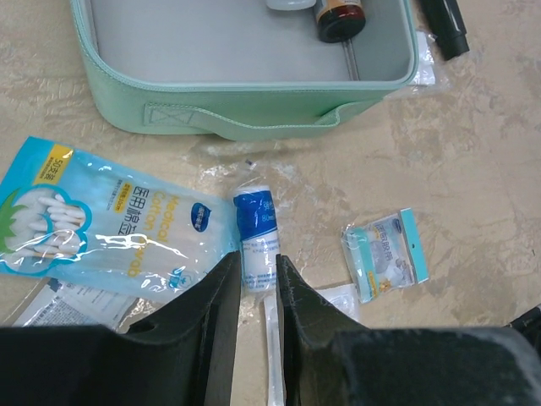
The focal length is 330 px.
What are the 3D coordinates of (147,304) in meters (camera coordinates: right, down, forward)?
(-0.095, 0.073, 0.243)

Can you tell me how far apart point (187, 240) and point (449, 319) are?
0.983ft

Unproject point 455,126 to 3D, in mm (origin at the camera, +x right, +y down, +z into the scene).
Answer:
(222, -98, 404)

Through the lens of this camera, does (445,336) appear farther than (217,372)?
No

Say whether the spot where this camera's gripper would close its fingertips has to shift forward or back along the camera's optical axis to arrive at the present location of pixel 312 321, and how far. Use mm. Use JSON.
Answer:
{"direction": "back", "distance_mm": 73}

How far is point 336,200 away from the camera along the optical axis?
0.322 meters

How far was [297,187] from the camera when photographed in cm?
30.8

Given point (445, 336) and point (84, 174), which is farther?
point (84, 174)

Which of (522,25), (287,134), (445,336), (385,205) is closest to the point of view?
(445,336)

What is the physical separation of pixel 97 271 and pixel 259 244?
0.113 m

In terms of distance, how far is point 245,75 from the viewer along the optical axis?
0.954ft

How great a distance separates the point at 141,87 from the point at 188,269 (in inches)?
5.05

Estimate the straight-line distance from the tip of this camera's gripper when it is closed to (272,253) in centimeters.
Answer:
11.1

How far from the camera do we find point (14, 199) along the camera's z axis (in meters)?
0.211

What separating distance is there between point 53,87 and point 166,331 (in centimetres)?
24.9

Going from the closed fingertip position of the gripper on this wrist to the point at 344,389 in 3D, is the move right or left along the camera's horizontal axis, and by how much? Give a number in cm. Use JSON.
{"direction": "right", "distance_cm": 1.7}

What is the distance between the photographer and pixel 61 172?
0.741 ft

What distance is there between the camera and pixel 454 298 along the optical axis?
0.368 metres

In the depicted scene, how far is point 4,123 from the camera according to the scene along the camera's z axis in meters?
0.225

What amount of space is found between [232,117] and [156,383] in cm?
21.2

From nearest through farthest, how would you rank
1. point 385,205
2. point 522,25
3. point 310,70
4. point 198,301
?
point 198,301 → point 310,70 → point 385,205 → point 522,25

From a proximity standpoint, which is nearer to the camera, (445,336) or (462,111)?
(445,336)

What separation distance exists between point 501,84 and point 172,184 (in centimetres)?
46.5

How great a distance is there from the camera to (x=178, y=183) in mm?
266

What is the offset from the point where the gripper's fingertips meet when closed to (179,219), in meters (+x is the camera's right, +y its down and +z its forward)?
(-0.064, -0.014, 0.100)

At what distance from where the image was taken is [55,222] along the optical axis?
21.3cm

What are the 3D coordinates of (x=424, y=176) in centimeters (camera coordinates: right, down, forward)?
(16.9, -3.3, 37.3)
